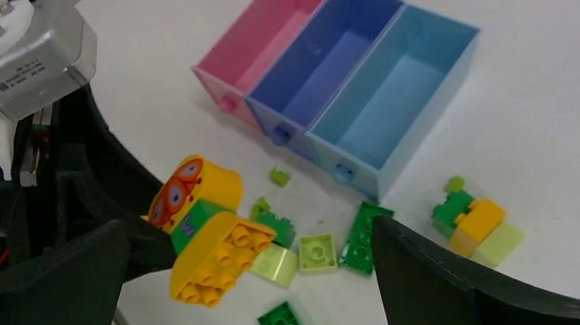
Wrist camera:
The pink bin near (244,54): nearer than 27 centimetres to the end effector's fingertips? No
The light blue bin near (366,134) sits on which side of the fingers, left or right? right
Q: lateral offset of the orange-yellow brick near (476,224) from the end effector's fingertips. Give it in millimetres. 164 to the right
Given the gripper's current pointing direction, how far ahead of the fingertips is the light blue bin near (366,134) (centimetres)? 22.3
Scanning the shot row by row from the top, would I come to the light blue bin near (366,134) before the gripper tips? Yes
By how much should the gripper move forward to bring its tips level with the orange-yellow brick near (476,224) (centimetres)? 8.8
